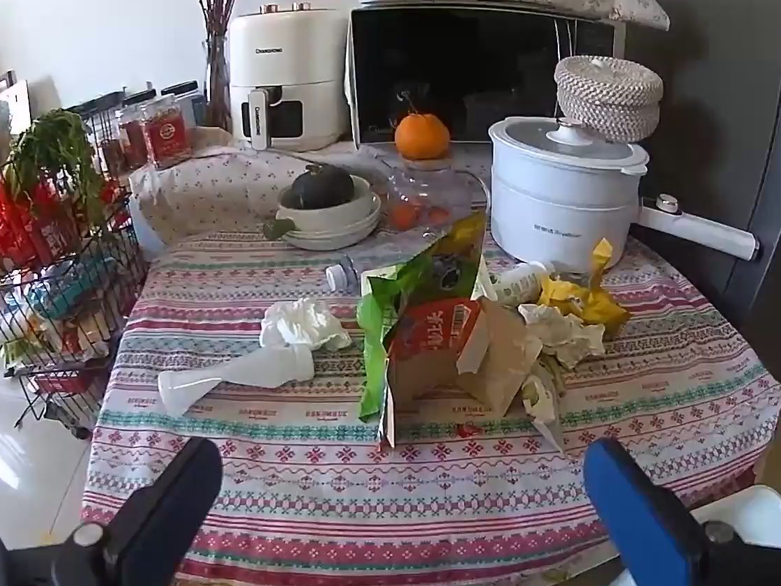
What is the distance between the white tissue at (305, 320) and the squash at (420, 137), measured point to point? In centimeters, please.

roughly 31.4 cm

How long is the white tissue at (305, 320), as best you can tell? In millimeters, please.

roughly 87 mm

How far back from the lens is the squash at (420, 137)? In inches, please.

roughly 22.6 in

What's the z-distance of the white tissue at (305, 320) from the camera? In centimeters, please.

roughly 46.1 cm

